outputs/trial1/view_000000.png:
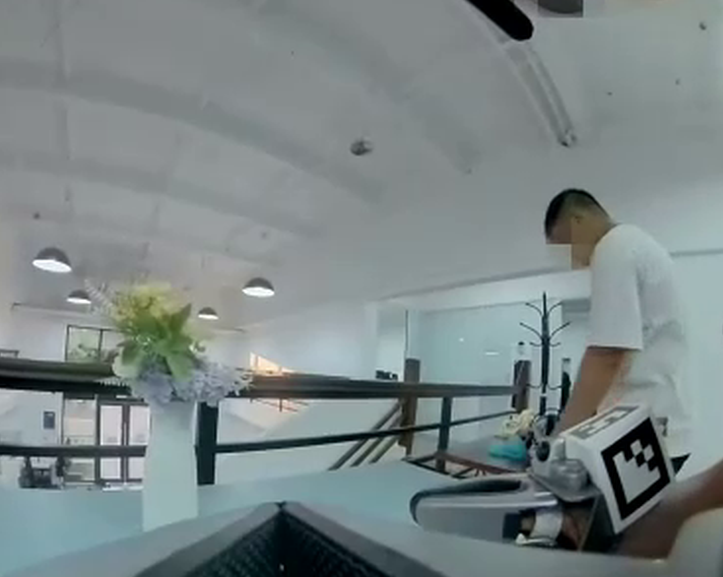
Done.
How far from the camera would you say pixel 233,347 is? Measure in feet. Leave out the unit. 18.6
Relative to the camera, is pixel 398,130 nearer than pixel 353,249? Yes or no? yes
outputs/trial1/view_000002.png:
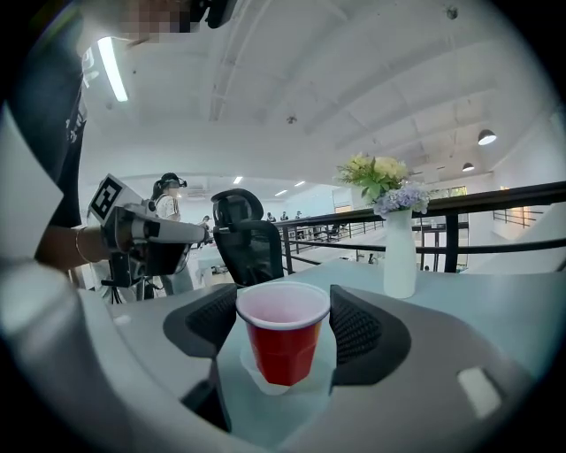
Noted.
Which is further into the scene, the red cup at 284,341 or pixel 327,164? pixel 327,164
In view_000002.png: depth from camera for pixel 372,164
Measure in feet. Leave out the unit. 0.9
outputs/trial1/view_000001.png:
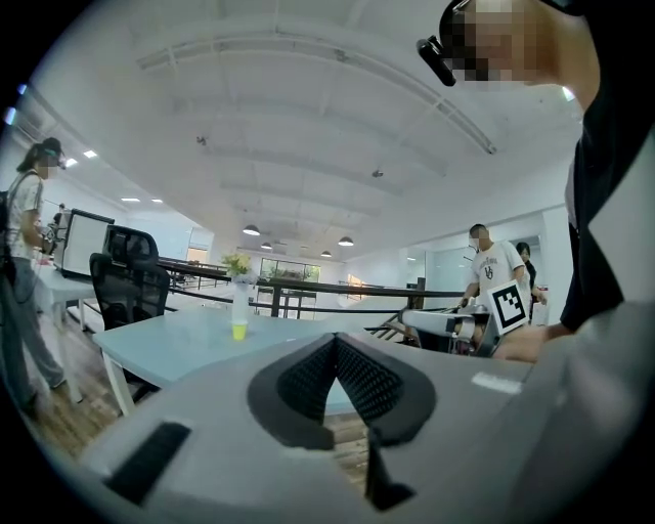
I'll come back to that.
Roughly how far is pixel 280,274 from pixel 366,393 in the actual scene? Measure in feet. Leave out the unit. 21.2
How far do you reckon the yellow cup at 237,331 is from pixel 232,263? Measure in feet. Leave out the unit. 1.2
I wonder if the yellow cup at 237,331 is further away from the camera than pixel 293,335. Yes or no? no
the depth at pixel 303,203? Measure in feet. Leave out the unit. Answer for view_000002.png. 17.3
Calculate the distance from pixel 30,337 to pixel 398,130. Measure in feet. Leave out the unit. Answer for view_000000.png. 22.6
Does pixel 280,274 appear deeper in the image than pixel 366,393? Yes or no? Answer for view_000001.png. yes
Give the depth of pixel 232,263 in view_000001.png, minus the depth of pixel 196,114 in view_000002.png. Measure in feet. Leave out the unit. -4.4
